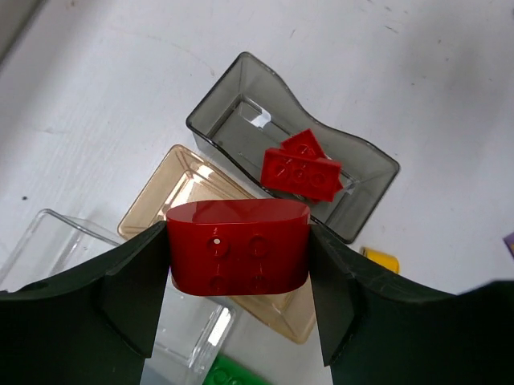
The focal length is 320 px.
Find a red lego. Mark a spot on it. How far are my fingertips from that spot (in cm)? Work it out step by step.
Where the fingertips would meet: pixel (239, 231), depth ≈ 14.9 cm
Red lego: pixel (234, 248), depth ≈ 12.1 cm
Ahead = object depth − fingertip depth = 12.1 − 14.9 = -2.8 cm
Right of the fingertips ≈ -0.1 cm
Down from the fingertips ≈ 0.3 cm
Straight-line distance = √(ahead² + right² + down²) = √((-2.8)² + (-0.1)² + 0.3²) = 2.8 cm
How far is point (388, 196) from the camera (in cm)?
31.7
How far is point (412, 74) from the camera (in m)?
0.337
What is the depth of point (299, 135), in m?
0.289
